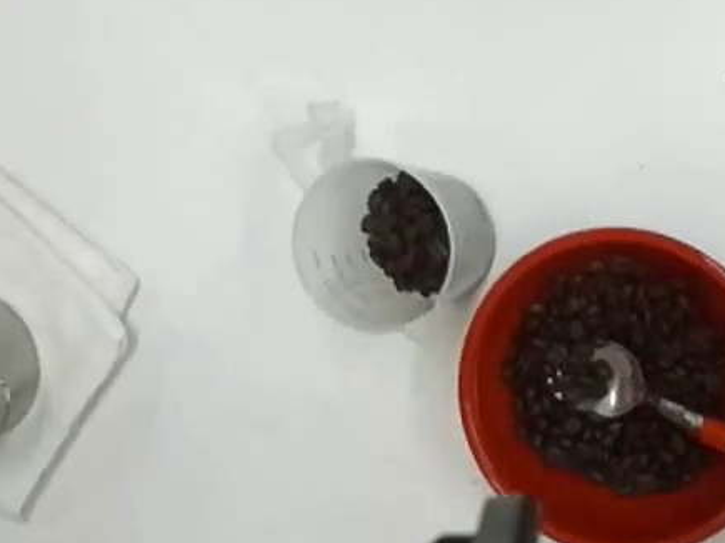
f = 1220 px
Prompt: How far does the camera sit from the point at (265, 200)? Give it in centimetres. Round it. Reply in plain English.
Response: From the viewpoint of this photo, the point at (265, 200) is 71 centimetres away.

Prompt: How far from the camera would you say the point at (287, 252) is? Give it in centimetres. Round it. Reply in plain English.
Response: The point at (287, 252) lies at roughly 71 centimetres from the camera.

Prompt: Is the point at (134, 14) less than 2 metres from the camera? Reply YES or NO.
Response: YES

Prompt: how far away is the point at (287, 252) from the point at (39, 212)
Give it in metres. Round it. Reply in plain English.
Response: The real-world distance between the point at (39, 212) and the point at (287, 252) is approximately 0.15 metres.

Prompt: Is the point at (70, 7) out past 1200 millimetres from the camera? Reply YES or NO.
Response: NO

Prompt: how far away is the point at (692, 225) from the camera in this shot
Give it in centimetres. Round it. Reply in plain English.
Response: The point at (692, 225) is at a depth of 61 centimetres.

